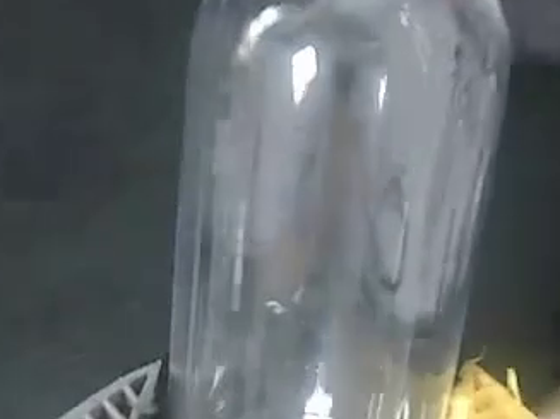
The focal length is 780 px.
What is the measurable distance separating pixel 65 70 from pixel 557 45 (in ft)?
0.387

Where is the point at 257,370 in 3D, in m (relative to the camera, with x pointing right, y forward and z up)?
(-0.003, 0.103, -0.022)

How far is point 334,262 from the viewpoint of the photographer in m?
0.100

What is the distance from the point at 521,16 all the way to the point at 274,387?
0.402 feet

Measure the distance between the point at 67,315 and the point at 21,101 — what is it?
59 mm

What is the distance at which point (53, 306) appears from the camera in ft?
0.696

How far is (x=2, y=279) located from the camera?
8.28 inches

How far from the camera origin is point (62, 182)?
202 mm

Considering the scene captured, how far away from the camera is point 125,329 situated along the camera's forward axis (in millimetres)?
213

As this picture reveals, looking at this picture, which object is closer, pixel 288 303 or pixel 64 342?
pixel 288 303

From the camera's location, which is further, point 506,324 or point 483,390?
point 506,324

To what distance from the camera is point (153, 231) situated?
20.5 centimetres

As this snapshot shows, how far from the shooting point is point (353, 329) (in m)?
0.101

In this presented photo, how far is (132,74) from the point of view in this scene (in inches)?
7.64

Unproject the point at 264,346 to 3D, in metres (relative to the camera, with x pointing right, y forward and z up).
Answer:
(-0.002, 0.102, -0.018)

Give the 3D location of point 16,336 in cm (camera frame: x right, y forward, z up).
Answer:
(-7.4, 21.5, -3.6)

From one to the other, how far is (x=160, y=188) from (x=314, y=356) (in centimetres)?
10.9

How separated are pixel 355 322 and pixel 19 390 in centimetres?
15.1

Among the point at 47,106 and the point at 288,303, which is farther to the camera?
the point at 47,106

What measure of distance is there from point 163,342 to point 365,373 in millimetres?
121

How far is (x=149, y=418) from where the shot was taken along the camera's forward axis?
113mm
